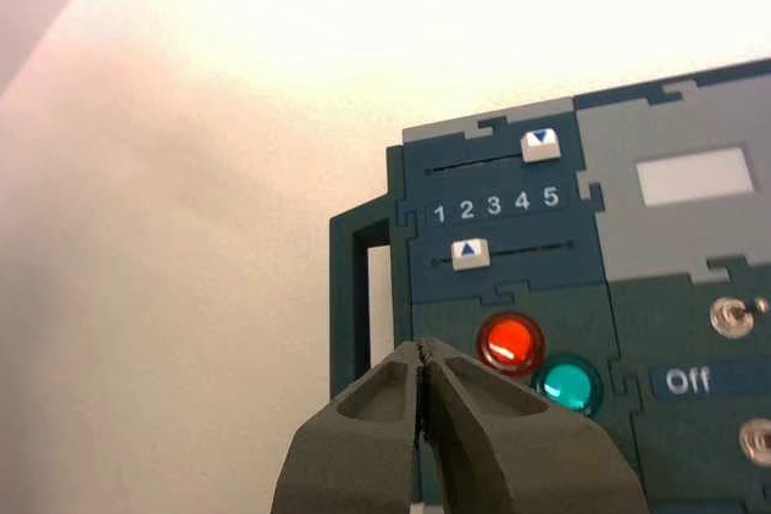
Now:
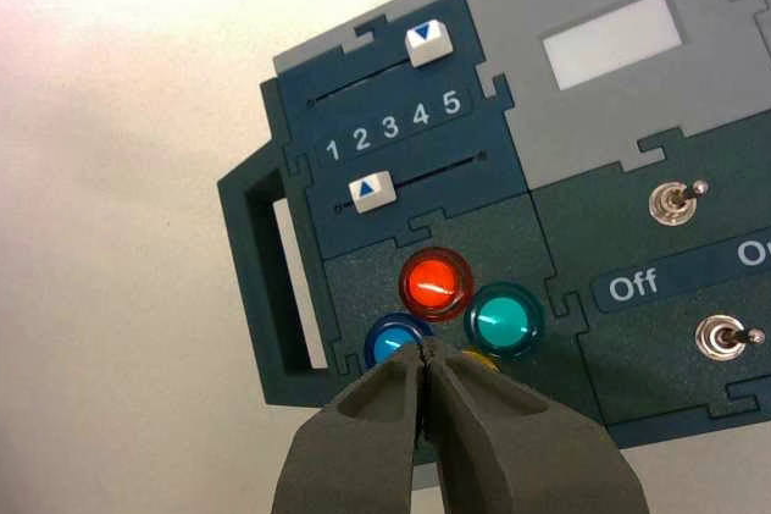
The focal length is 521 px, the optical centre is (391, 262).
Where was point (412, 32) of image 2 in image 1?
[531, 134]
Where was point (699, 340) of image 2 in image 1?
[743, 440]
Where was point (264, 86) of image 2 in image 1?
[389, 149]
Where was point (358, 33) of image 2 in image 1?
[480, 126]
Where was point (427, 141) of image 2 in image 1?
[524, 223]
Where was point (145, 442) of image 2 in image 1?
[176, 446]
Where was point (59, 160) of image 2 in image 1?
[165, 174]
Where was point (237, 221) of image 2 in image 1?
[340, 255]
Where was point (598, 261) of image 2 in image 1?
[659, 353]
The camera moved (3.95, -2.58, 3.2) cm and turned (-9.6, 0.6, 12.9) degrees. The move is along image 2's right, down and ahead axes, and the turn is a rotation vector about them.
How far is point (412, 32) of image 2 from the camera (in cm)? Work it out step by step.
Same point in image 1: (531, 134)
Lens distortion: small
Corrected for the turn = (531, 134) rotated by (9.6, -0.6, -12.9) degrees = (490, 8)
Shift in x = 490 - 412 = 78 px
Pixels from centre = 490 - 391 = 99 px
Depth = (focal length * move right - pixels from centre * move ahead) / shift = (521 * 3.95 - 99 * 3.2) / 78 = (2057.95 - 316.8) / 78 = 1741.15 / 78 = 22.3 cm
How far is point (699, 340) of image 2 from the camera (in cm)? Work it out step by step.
Same point in image 1: (743, 440)
Lens distortion: small
Corrected for the turn = (743, 440) rotated by (9.6, -0.6, -12.9) degrees = (745, 269)
Shift in y = 269 - 340 = -71 px
Pixels from centre = 269 - 262 = 7 px
Depth = (focal length * move down - pixels from centre * move ahead) / shift = (521 * (-2.58) - 7 * 3.2) / (-71) = (-1344.18 - 22.4) / (-71) = -1366.58 / (-71) = 19.2 cm
